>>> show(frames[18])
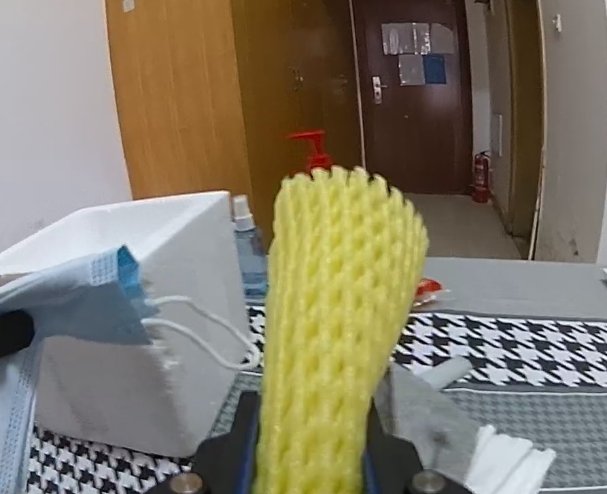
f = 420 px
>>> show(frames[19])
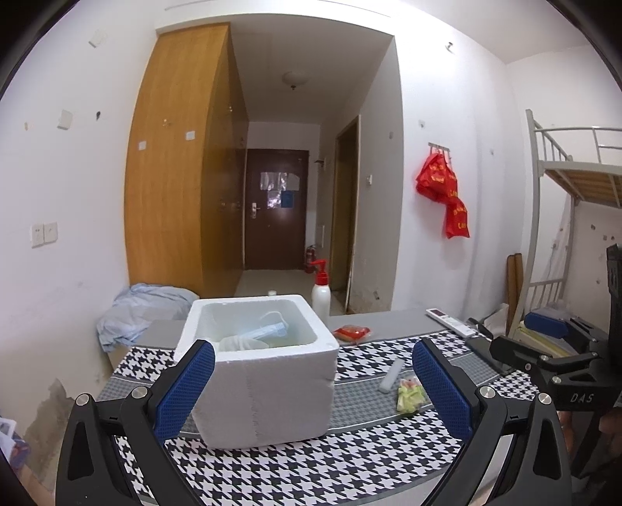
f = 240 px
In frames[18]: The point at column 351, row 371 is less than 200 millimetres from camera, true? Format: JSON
{"estimate": true}
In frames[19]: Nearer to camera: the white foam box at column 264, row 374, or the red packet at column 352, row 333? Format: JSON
{"estimate": "white foam box"}
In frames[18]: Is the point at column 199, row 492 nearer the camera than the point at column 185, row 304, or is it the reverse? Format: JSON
{"estimate": "point at column 199, row 492"}
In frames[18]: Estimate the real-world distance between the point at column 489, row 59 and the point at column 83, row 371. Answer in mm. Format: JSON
{"estimate_mm": 3823}
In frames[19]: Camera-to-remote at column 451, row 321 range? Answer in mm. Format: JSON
{"estimate_mm": 614}
